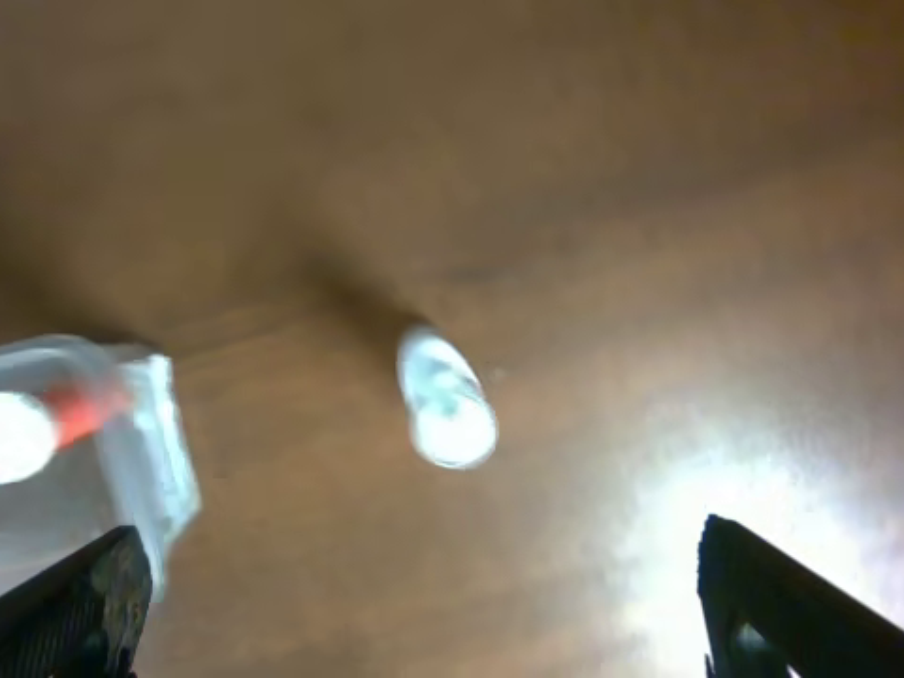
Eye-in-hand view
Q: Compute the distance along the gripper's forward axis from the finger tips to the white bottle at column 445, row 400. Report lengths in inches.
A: 5.2in
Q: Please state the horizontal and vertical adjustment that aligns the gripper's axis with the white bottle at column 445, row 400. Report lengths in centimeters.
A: 1.7cm right / 4.8cm down
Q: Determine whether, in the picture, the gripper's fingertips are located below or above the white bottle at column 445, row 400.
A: below
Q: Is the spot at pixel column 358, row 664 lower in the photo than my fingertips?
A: yes
